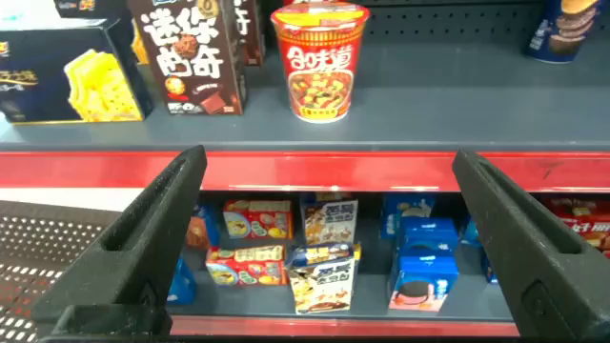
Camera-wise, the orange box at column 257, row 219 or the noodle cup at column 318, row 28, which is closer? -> the noodle cup
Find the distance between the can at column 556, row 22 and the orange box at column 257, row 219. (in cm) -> 57.9 cm
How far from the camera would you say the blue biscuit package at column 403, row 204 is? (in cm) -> 62.2 cm
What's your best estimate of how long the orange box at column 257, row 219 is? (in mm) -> 142 mm
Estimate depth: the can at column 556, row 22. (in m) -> 0.424 m
